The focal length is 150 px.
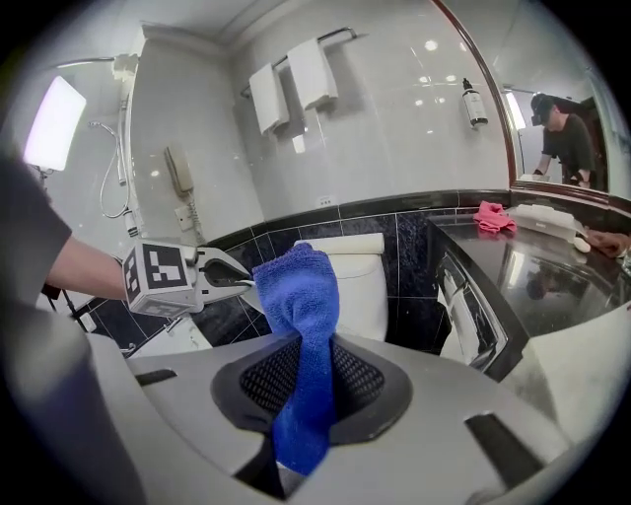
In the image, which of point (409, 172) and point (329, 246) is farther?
point (329, 246)

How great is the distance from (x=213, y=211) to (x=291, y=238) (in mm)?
407

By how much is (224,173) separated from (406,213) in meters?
0.835

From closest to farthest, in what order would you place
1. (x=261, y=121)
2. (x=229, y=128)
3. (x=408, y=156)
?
(x=408, y=156)
(x=261, y=121)
(x=229, y=128)

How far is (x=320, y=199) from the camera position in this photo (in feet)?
2.084

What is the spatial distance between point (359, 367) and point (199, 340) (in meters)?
1.125

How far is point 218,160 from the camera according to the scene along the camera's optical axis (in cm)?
56.5

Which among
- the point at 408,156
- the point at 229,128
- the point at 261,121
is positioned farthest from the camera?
the point at 229,128

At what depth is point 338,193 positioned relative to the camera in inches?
23.23

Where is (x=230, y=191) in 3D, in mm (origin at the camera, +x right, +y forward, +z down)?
(-428, 640, -318)

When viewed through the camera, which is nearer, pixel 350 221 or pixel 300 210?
pixel 350 221

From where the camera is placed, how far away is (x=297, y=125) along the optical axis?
526 mm

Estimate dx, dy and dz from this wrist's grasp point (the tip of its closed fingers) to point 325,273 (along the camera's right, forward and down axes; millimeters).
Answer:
(14, 1, -40)

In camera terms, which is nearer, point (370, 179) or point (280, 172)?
point (370, 179)

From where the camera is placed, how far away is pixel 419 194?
45.4cm

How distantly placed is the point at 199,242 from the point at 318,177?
0.571 m

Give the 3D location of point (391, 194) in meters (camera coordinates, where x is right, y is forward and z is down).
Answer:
(0.282, 0.501, -0.230)

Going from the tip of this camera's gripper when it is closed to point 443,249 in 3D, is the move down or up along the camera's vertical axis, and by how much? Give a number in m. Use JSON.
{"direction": "up", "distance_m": 0.073}

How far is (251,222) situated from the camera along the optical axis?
2.490 feet

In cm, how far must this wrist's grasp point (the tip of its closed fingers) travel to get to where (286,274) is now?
4.2

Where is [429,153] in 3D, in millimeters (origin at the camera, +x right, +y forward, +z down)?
(388, 379, -355)

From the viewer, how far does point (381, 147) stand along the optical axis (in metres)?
0.444

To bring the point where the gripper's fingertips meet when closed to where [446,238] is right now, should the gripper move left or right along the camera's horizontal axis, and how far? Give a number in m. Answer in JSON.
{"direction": "right", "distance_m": 0.345}

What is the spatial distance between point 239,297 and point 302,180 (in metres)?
0.638

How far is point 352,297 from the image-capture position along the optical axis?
52.8 cm

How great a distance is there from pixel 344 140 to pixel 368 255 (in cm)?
46.5

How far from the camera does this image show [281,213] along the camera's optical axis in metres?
0.761
